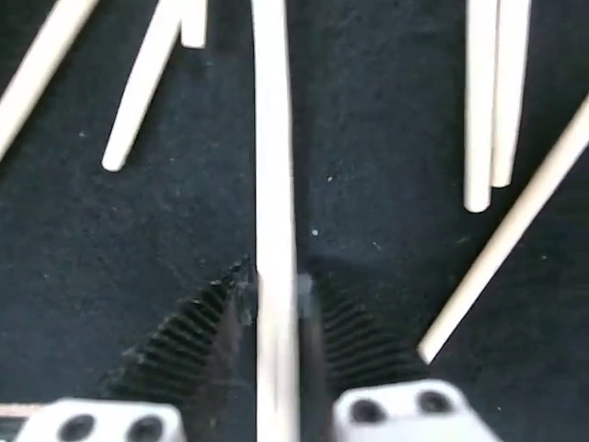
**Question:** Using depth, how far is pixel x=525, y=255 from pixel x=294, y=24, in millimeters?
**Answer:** About 88 mm.

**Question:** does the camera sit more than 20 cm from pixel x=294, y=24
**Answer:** no

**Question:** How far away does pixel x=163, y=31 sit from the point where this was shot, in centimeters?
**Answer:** Depth: 9.4 cm.

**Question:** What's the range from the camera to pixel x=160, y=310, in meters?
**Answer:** Its depth is about 0.125 m.

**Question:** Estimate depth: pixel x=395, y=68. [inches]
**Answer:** I'd say 3.8 in.

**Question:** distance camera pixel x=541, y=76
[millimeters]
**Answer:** It's about 98 mm away.

